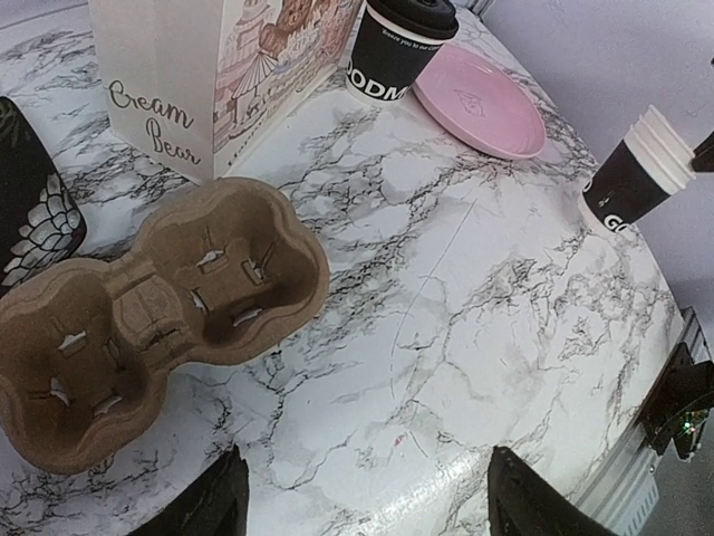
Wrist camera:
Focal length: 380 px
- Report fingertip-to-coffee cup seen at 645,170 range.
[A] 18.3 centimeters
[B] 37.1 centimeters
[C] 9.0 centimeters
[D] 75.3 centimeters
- B
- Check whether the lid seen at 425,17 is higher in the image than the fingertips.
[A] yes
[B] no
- A
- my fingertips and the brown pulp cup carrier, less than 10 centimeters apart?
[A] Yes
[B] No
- B
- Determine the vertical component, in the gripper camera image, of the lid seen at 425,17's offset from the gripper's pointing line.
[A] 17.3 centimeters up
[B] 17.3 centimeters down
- A
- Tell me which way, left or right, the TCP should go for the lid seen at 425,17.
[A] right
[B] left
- A
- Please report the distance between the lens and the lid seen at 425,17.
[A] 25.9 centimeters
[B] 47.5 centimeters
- A
